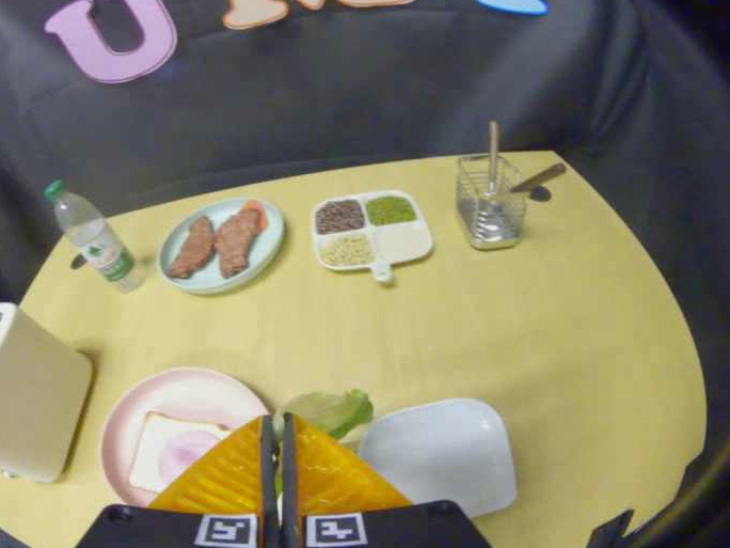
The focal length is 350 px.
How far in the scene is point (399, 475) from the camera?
26.8cm

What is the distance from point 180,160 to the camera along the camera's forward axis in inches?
26.90

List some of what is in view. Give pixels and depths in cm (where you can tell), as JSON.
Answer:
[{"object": "bare white tray", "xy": [445, 451], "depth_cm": 28.0}, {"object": "water bottle", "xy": [98, 243]}, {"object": "pink plate", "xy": [125, 419], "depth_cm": 29.3}, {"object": "yellow table", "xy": [552, 333], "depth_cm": 36.9}, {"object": "cream toaster", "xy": [18, 397], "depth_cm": 20.5}]

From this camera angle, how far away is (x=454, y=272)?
45.2 centimetres

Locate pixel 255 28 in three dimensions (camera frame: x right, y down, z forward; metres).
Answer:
(-0.165, -0.533, 0.476)

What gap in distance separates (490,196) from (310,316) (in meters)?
0.29

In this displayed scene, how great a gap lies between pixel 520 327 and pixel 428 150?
51.7 cm

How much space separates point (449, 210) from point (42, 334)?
60.9 centimetres

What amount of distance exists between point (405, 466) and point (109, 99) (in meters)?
0.90

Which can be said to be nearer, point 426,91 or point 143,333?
point 143,333

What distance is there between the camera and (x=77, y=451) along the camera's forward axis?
26.8cm

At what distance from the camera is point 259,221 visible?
53.3cm

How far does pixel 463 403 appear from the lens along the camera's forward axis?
12.32 inches

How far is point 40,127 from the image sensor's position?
0.49 m

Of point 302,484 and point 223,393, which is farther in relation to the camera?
point 223,393

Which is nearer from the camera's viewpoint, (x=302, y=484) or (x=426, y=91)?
(x=302, y=484)

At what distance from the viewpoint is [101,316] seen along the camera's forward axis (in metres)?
0.44

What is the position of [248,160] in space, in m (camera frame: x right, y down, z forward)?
(-0.250, -0.295, 0.716)
